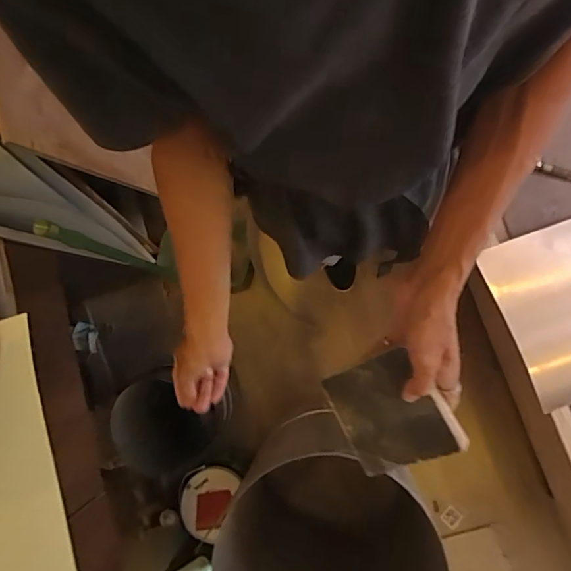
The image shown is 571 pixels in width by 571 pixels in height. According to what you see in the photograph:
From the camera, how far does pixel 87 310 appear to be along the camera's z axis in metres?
1.351

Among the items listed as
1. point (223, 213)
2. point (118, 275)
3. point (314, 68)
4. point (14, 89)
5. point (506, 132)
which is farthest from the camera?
point (118, 275)

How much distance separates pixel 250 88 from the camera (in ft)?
0.801

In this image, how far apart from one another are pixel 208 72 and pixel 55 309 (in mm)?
760

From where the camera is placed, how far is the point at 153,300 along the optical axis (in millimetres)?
1491

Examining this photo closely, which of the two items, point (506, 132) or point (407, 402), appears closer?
point (506, 132)

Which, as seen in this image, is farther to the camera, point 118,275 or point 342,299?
point 118,275

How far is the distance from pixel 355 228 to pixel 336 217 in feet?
0.097

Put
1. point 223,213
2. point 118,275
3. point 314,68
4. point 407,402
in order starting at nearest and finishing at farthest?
point 314,68
point 407,402
point 223,213
point 118,275

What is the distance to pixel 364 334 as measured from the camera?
127.1cm

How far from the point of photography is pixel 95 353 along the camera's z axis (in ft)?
4.332

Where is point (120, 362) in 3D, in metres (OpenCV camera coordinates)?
(-0.495, 0.222, 1.352)

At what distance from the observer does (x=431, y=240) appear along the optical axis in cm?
41.9

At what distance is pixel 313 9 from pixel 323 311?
112.6 centimetres

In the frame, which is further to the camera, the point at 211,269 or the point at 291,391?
the point at 291,391

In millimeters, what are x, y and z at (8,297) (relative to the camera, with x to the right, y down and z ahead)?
(-432, 15, 691)

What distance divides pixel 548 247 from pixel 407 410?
2.390 feet

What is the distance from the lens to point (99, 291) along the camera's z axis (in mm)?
1397

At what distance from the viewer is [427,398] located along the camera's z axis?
45.3 centimetres

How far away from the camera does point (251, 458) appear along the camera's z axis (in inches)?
52.52

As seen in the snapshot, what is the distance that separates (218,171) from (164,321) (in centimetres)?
95.4

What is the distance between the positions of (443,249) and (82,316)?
3.938 feet

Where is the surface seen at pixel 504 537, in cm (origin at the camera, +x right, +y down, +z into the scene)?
(58.8, 66.9, 130.5)
